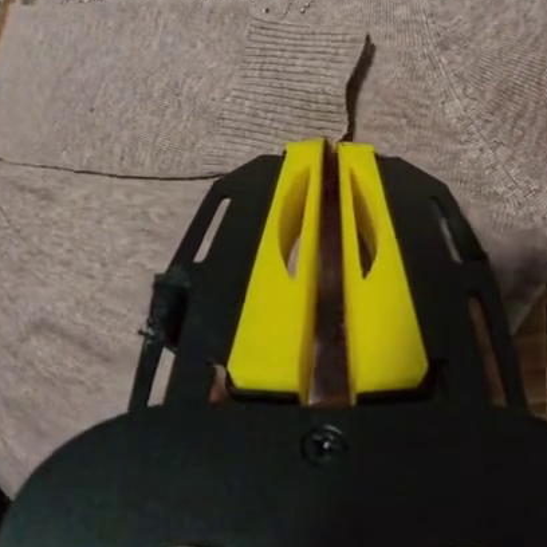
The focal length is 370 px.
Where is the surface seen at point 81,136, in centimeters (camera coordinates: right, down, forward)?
(-16.7, -10.5, 28.4)

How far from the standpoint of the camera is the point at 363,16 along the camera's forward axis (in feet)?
0.56

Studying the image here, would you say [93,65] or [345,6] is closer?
[345,6]

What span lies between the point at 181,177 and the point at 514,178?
190mm

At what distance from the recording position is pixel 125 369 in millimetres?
256

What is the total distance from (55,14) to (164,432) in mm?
475

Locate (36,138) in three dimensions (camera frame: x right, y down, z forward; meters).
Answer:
(-0.241, -0.116, 0.321)

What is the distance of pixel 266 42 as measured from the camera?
195 mm

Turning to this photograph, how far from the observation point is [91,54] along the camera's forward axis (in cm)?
28.6

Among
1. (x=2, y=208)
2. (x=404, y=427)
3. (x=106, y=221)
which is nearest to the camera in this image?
(x=404, y=427)

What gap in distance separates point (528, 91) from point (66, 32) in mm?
422

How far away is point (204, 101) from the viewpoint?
22.0cm

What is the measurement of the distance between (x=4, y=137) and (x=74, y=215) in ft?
0.63

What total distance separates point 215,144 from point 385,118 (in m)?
0.10

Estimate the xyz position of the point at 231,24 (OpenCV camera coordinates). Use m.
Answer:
(-0.033, -0.159, 0.209)

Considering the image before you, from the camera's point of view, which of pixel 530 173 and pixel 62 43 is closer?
pixel 530 173

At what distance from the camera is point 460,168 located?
5.99 inches

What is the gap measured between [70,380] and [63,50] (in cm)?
31.0

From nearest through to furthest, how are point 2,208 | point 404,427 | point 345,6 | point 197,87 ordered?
1. point 404,427
2. point 345,6
3. point 197,87
4. point 2,208

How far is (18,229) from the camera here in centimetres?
33.3

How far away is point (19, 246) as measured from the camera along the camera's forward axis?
1.084 ft

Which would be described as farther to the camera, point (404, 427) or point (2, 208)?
point (2, 208)

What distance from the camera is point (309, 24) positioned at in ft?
0.60
